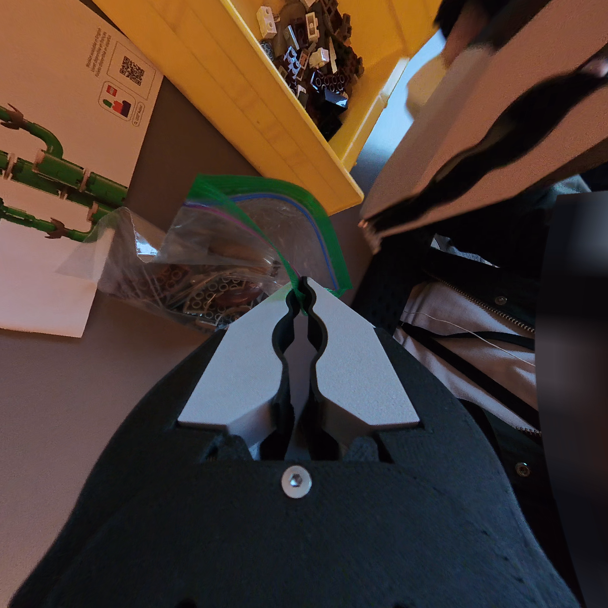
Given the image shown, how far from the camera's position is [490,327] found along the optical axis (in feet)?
1.05

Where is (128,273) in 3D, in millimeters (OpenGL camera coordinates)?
(-104, 18, -152)

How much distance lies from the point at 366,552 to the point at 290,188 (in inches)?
5.89

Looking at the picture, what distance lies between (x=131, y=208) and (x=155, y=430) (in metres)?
0.17

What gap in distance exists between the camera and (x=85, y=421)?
0.602 feet

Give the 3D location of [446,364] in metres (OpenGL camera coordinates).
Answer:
(0.189, -0.080, -0.337)

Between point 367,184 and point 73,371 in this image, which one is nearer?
point 73,371

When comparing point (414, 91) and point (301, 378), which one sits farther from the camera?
point (301, 378)

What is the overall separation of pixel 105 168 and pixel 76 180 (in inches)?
0.72

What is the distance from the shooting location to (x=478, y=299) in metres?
0.35

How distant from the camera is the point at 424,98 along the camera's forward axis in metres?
0.12

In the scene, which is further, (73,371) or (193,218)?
(73,371)

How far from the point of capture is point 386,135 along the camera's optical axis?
33.3cm

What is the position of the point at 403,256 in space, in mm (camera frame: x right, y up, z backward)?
(146, 70, -372)

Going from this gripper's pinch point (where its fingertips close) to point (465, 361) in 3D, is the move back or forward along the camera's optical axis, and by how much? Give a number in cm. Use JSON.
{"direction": "forward", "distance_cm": 17.0}

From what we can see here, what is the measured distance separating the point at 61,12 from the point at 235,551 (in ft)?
0.86

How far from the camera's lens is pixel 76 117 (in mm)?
156

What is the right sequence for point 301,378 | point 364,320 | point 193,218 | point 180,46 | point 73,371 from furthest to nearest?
point 301,378 > point 73,371 > point 180,46 > point 193,218 > point 364,320

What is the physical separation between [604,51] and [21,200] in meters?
0.27

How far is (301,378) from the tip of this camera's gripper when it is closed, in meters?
0.19

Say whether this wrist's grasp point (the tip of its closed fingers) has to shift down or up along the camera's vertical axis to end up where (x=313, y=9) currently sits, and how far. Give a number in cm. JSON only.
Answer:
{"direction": "up", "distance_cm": 24.7}

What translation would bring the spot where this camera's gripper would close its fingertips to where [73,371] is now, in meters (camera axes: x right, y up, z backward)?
(-0.157, -0.060, -0.022)

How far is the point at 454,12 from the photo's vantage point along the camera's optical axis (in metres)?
0.10

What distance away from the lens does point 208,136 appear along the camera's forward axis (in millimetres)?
204

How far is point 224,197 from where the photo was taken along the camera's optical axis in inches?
5.02

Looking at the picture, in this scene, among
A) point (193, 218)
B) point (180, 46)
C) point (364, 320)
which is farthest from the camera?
point (180, 46)

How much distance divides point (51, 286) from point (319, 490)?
202mm
